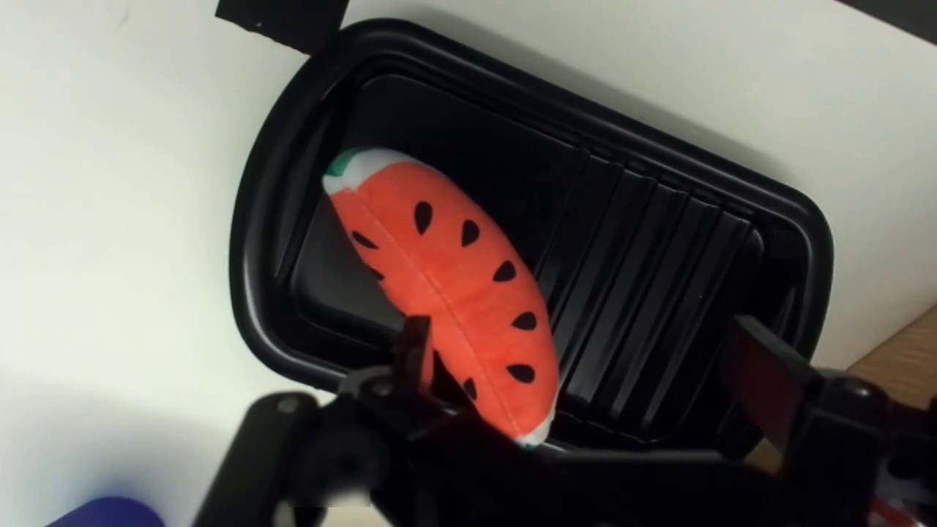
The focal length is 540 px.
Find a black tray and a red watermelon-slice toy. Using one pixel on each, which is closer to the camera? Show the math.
Black tray: pixel (643, 256), depth ≈ 25.5 cm
Red watermelon-slice toy: pixel (439, 277), depth ≈ 20.4 cm
Depths: 20.4 < 25.5
Closer: red watermelon-slice toy
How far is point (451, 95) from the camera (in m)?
0.236
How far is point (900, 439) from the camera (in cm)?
11.1
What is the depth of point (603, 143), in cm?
22.5
